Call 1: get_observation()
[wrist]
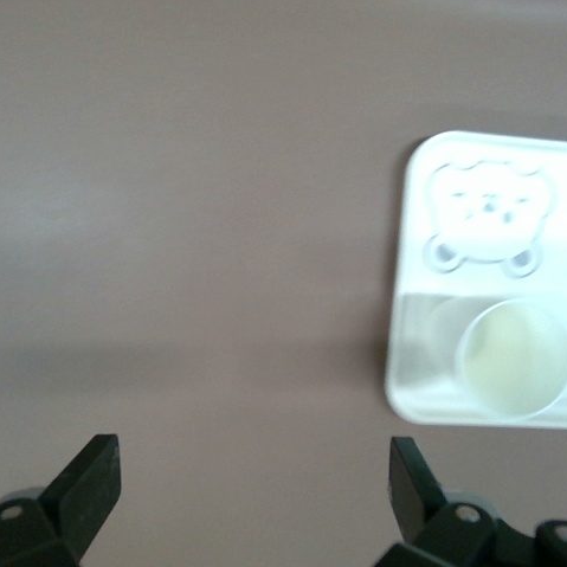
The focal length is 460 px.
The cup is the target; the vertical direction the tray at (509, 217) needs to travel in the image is down.
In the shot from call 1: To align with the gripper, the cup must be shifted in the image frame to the left.
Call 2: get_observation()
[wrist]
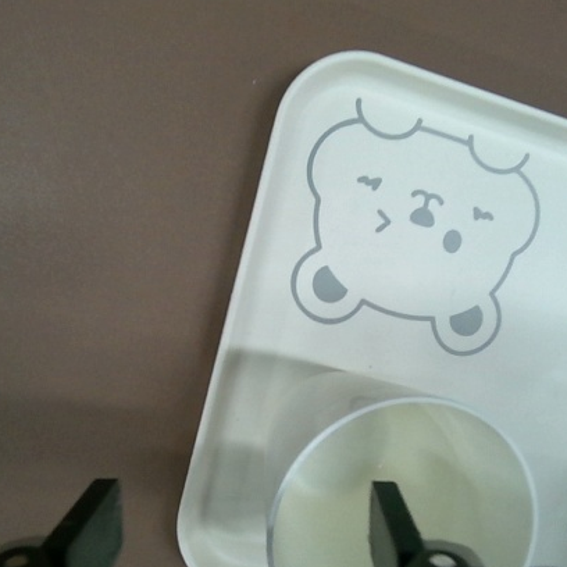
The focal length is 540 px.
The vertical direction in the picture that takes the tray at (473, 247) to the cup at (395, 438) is down.
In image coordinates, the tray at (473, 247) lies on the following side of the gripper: right.
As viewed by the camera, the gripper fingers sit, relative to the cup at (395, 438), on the left.
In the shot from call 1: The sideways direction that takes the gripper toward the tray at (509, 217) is right.
